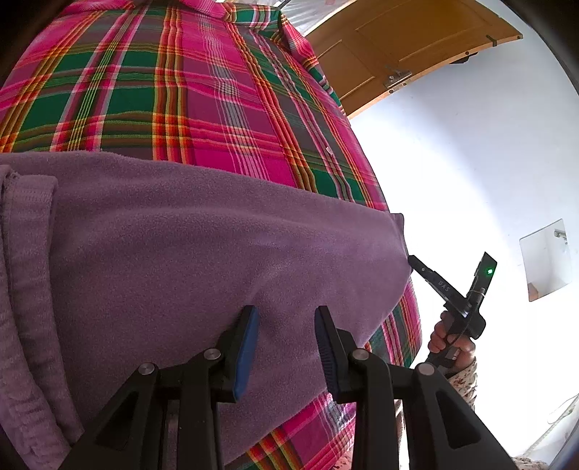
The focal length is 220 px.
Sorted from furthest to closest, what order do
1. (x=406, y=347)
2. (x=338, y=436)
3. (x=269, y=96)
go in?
(x=406, y=347), (x=269, y=96), (x=338, y=436)

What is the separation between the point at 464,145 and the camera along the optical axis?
850mm

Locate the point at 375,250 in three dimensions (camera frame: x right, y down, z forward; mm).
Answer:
(104, -5, 250)

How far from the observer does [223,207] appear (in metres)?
0.125

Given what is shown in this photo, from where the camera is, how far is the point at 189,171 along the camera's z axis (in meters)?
0.113

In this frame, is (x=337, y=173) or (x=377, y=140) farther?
(x=377, y=140)

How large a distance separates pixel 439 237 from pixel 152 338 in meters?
1.418

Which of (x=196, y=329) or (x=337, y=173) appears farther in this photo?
(x=337, y=173)

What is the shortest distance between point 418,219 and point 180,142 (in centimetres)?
137.5

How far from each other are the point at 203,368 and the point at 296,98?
349 mm

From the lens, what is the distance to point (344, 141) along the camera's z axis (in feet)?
1.112

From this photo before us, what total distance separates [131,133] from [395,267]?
0.324m

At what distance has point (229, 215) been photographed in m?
0.125

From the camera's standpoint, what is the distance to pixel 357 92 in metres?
0.973

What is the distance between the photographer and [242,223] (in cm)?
13.0

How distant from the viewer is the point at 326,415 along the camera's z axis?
0.141 meters

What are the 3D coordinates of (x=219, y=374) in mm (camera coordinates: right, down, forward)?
(-25, 44, 71)
